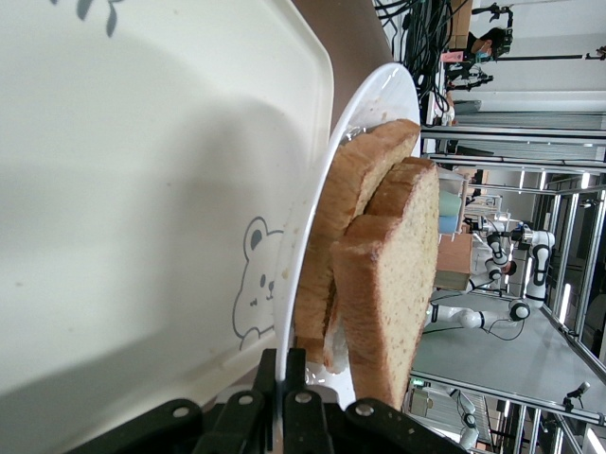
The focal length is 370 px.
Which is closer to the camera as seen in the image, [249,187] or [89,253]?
[89,253]

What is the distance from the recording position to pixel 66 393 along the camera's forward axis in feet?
0.495

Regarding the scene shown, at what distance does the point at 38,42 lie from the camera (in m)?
0.126

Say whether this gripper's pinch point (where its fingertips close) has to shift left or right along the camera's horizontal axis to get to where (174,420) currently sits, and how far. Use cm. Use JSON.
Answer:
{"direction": "left", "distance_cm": 2.7}

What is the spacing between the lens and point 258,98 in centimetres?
26.0

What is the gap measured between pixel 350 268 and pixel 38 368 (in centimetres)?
12.6

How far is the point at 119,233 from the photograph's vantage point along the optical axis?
16.6 cm

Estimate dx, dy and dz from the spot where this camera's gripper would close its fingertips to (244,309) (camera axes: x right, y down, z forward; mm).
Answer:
(-36, -3, 113)

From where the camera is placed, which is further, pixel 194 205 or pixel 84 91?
pixel 194 205

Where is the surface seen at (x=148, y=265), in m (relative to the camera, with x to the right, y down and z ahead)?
(-0.080, 0.017, 0.185)

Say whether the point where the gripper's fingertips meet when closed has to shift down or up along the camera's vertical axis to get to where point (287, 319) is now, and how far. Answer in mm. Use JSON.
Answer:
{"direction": "up", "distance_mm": 31}

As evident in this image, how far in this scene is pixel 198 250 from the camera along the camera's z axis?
0.219 metres

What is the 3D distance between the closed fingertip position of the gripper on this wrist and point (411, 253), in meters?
0.082

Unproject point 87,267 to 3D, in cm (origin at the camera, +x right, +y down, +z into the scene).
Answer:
(-9.2, 1.5, 15.3)

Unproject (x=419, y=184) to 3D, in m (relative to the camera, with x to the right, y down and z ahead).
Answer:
(0.055, -0.023, 0.178)

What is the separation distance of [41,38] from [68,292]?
94mm

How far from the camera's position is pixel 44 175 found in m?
0.132

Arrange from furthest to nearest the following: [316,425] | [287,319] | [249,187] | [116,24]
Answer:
[249,187] > [116,24] > [287,319] > [316,425]

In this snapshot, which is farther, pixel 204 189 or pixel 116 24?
pixel 204 189

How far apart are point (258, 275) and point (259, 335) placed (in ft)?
0.177

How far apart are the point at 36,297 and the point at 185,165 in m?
0.095

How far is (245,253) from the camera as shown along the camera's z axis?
0.269m

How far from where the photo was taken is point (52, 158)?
13.5cm

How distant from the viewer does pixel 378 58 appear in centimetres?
58.8

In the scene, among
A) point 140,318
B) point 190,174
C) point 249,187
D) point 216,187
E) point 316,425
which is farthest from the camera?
point 249,187

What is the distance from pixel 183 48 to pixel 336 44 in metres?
0.250

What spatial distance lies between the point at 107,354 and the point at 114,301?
0.025m
